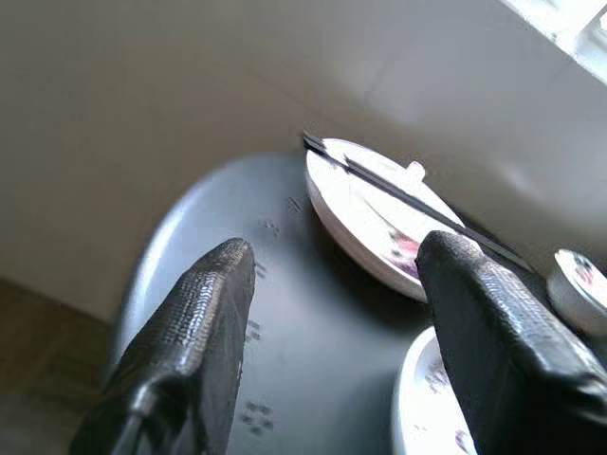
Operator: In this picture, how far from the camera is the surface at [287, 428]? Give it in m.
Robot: I'd estimate 0.191 meters.
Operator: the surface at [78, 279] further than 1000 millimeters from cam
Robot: no
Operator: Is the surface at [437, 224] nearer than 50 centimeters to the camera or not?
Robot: yes
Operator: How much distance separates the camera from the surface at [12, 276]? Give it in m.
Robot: Maybe 0.853 meters.
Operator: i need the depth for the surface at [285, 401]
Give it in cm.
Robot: Around 20.3 centimeters.
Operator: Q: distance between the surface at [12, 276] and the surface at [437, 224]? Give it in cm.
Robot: That's roughly 92.9 centimeters.
